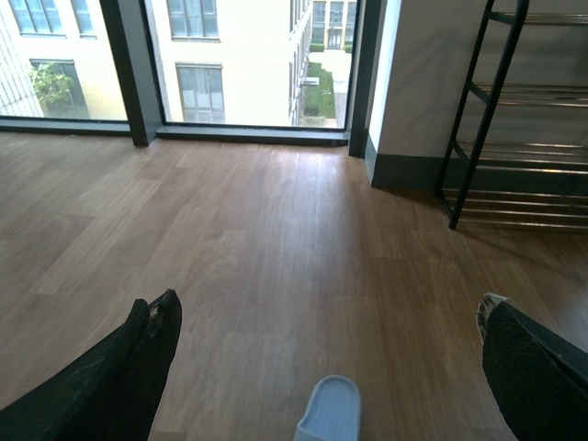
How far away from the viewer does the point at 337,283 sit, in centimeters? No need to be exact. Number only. 80
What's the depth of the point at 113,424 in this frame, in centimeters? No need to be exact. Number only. 7
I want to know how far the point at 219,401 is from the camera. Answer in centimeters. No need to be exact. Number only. 58
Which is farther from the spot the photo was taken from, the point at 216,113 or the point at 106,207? point at 216,113
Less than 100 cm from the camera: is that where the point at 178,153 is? no
